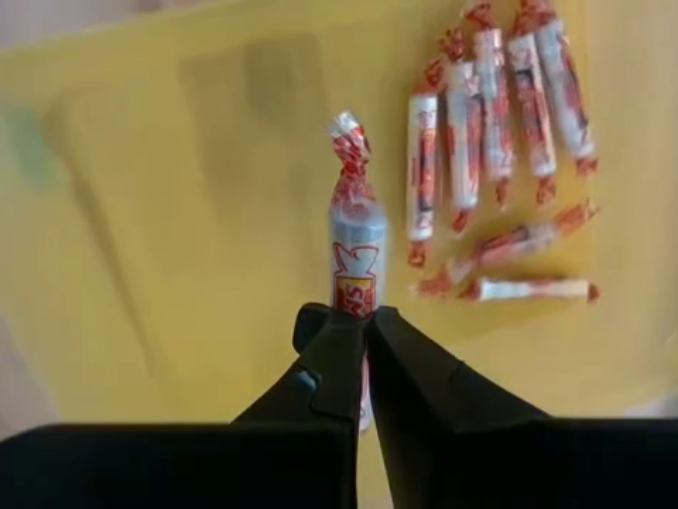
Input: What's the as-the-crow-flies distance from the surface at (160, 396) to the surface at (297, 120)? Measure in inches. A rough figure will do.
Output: 6 in
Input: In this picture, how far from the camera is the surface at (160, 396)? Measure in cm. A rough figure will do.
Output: 22 cm
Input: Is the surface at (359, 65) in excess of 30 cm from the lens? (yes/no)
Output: No
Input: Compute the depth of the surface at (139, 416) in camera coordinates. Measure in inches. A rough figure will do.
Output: 9 in
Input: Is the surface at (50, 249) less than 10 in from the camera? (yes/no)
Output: Yes
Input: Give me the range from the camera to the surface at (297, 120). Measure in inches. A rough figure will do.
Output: 8 in
